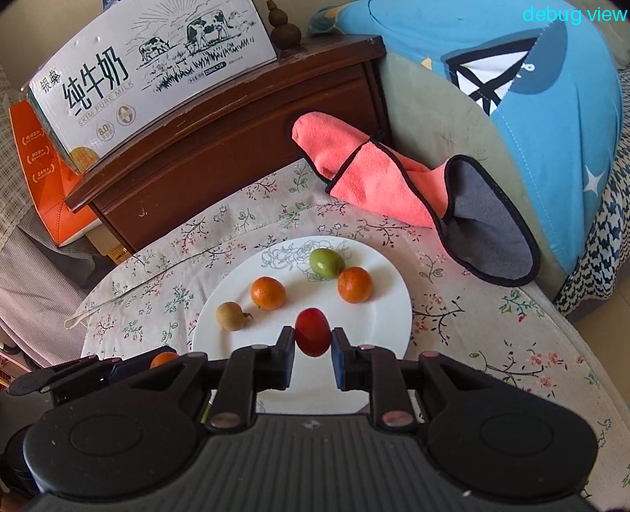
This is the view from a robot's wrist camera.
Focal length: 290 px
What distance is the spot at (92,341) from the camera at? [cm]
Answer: About 35.1 cm
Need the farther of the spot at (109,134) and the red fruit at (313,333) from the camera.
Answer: The spot at (109,134)
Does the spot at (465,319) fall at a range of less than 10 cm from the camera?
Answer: No
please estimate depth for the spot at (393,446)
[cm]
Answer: About 4.8 cm
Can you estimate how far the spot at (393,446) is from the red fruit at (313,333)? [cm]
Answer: About 8.9 cm
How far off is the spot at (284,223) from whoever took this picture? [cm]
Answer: About 37.7 cm
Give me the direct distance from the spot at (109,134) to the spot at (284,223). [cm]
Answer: About 29.8 cm
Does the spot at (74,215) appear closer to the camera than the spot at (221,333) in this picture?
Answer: No
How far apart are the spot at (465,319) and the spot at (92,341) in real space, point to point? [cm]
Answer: About 49.1 cm
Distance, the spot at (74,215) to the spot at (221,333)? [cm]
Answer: About 41.6 cm
